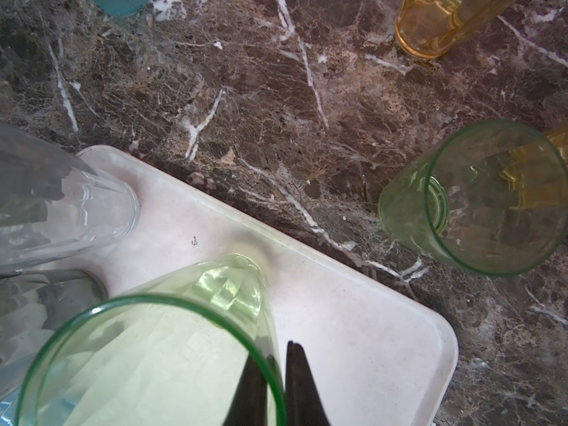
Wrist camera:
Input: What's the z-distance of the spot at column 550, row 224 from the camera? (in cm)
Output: The distance between the lens and the spot at column 550, row 224 is 14.8 cm.
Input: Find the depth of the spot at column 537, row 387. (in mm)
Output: From the viewpoint of this photo, the spot at column 537, row 387 is 228 mm away.
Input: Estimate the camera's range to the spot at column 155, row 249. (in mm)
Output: In this image, the depth of the spot at column 155, row 249 is roughly 217 mm.
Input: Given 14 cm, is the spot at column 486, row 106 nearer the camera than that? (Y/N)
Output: N.
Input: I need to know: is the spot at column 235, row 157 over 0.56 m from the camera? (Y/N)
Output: N.
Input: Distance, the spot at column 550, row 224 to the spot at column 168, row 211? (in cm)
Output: Between the spot at column 550, row 224 and the spot at column 168, row 211, the distance is 27.3 cm.
